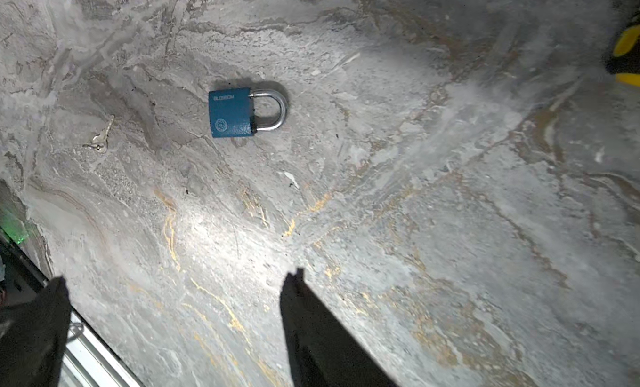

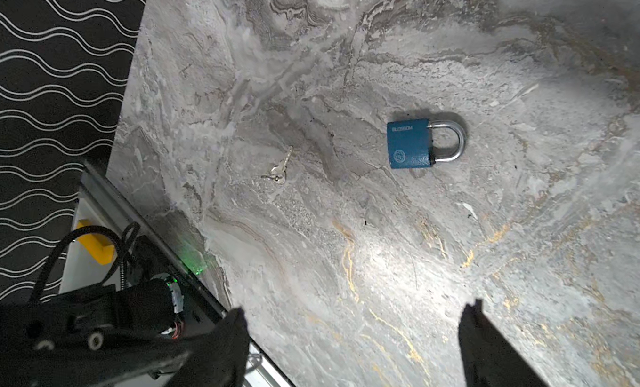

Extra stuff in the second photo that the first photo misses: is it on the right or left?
left
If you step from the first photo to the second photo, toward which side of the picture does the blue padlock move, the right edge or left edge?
right edge
